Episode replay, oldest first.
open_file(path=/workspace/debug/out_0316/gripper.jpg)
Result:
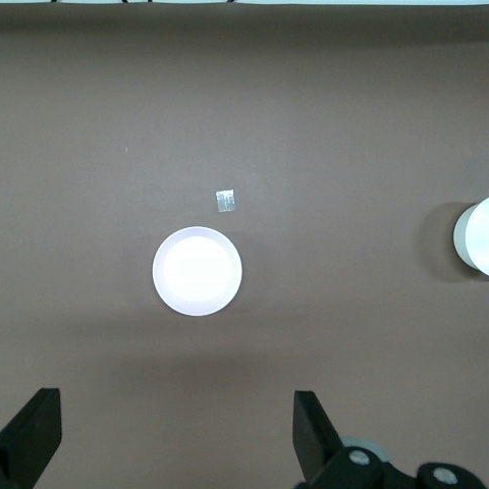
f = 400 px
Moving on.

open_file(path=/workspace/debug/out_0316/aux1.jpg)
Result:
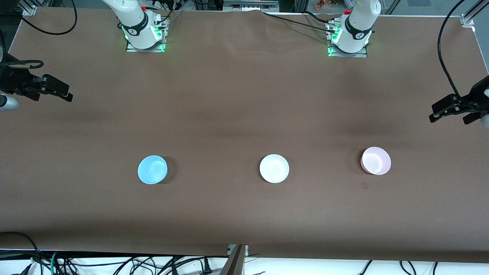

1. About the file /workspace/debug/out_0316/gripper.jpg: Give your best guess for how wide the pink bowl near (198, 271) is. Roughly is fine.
Close to 12cm.
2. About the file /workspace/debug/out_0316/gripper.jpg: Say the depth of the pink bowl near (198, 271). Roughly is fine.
About 57cm.
